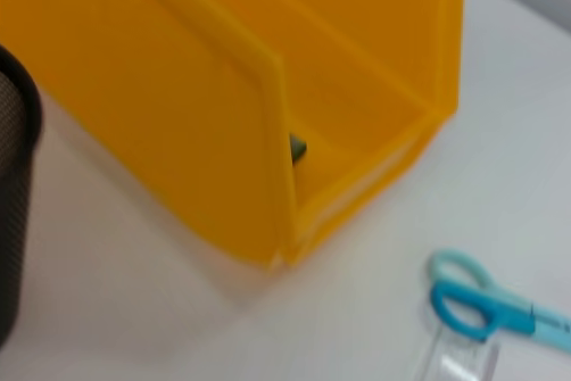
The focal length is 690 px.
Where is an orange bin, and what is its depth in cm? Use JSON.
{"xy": [199, 38], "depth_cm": 26.0}
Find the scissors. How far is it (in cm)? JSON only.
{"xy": [503, 311], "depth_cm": 34.9}
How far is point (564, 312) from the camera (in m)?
0.371
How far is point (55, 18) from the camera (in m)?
0.325
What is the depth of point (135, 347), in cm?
29.0
